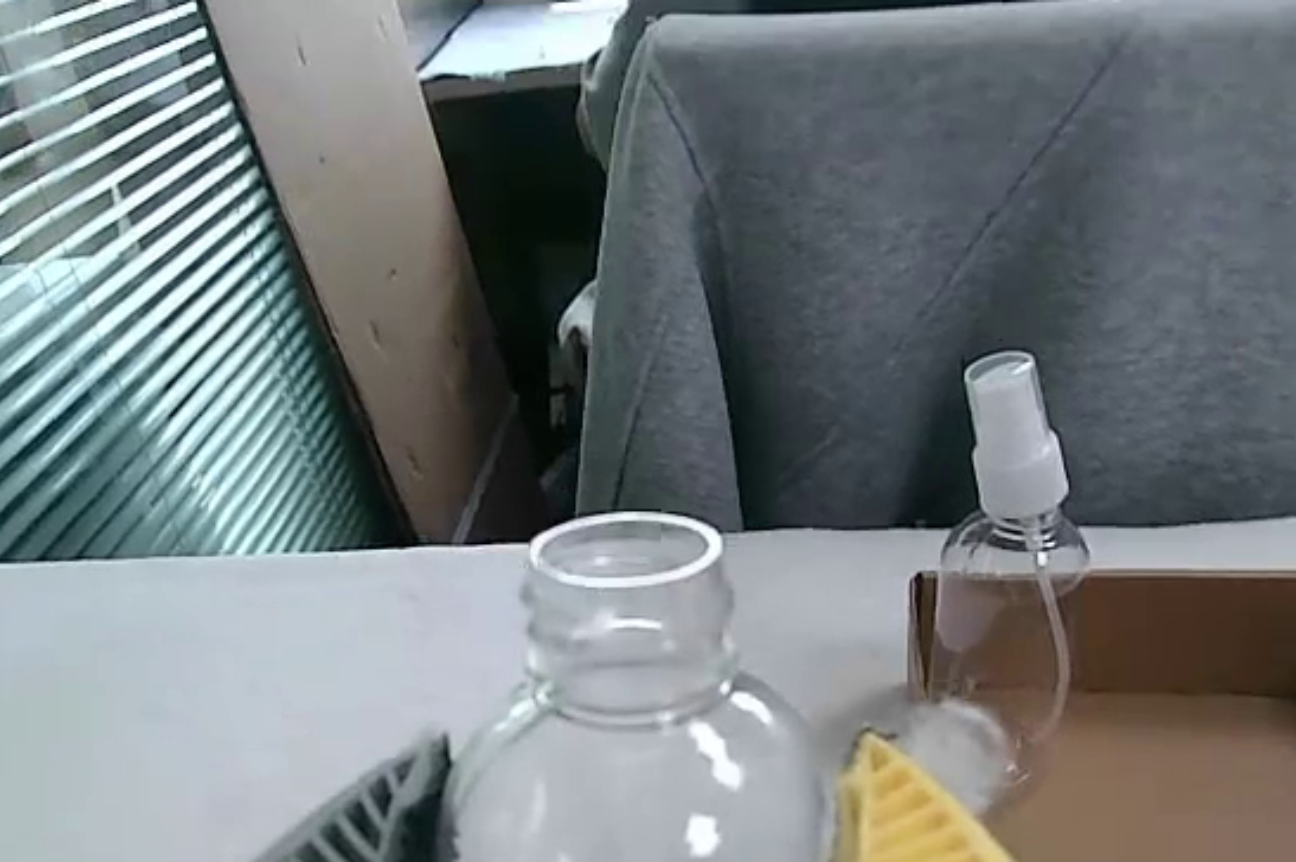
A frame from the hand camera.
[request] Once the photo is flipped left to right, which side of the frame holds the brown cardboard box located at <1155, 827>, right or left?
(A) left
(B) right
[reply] A
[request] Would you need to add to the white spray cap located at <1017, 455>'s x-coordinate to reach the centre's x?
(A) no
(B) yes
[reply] A
